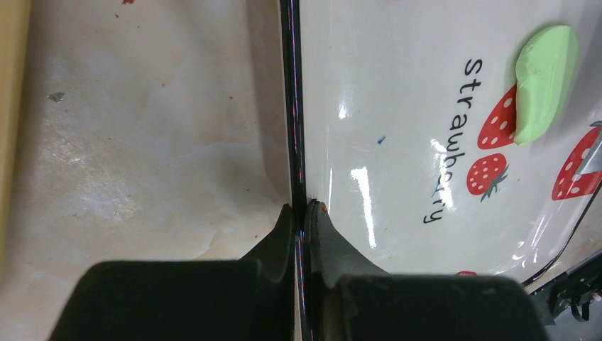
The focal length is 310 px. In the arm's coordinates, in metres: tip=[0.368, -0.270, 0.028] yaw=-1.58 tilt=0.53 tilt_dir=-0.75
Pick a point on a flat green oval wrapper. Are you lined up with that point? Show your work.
Flat green oval wrapper: pixel (545, 82)
Where the gripper would land: (298, 199)
Gap right in the image ≈ 0.143 m
Gap up in the image ≈ 0.051 m
Image right, in the arm's axes = (cos(yaw), sin(yaw)) = (cos(-1.58), sin(-1.58)) = (-0.009, -1.000)
Image up, in the arm's axes = (-sin(yaw), cos(yaw)) = (1.000, -0.009)
Move = gap right × image right + gap up × image up = 0.143 × (-0.009, -1.000) + 0.051 × (1.000, -0.009) = (0.050, -0.143) m
Goal = tip + move = (0.368, -0.270) + (0.050, -0.143) = (0.418, -0.413) m
Length of the move = √(0.050² + (-0.143)²) = 0.151 m
Lined up (within 0.02 m)? 0.151 ≥ 0.02, so no
